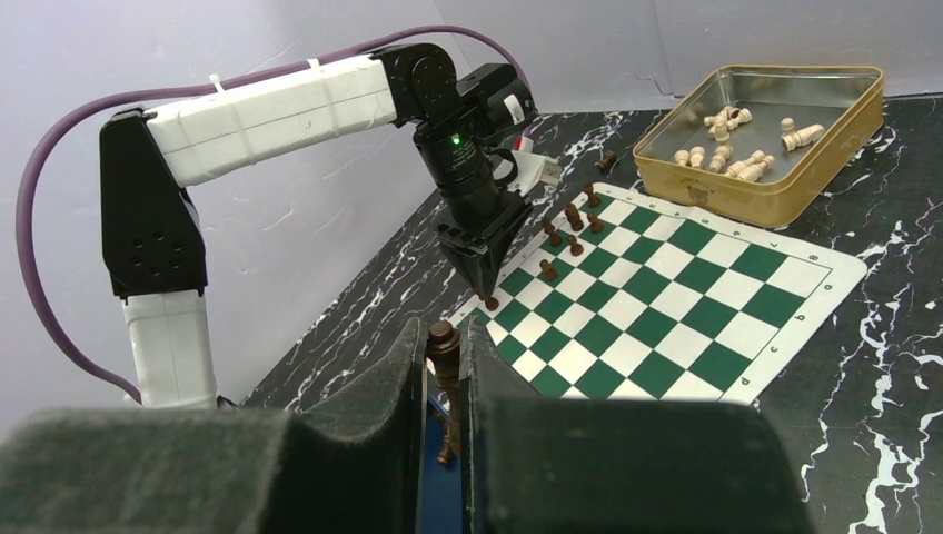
Query: What forward advance puts the fingertips level with the board near [676, 316]?
Options: 7 in | 4 in
Result: 7 in
Query: Which direction and how far sideways to align the fingertips with the board near [676, 316]?
Options: 8 in to the right | 8 in to the left
Result: 8 in to the right
